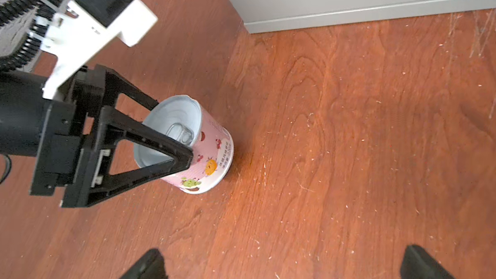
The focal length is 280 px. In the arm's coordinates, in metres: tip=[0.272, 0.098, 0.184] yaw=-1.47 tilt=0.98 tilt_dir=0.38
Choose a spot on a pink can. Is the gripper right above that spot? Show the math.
Pink can: pixel (211, 157)
Going straight down, the gripper lands at: (357, 254)
Error right in the image ≈ -0.119 m
Error up in the image ≈ 0.078 m
Image right, in the arm's axes = (cos(yaw), sin(yaw)) = (cos(-1.47), sin(-1.47)) = (0.101, -0.995)
Image up, in the arm's axes = (-sin(yaw), cos(yaw)) = (0.995, 0.101)
Move = error right × image right + error up × image up = -0.119 × (0.101, -0.995) + 0.078 × (0.995, 0.101) = (0.066, 0.126) m
Target = tip + move = (0.272, 0.098) + (0.066, 0.126) = (0.338, 0.224) m
Length of the move = √(0.066² + 0.126²) = 0.142 m
Lined up (within 0.02 m)? 0.142 ≥ 0.02, so no
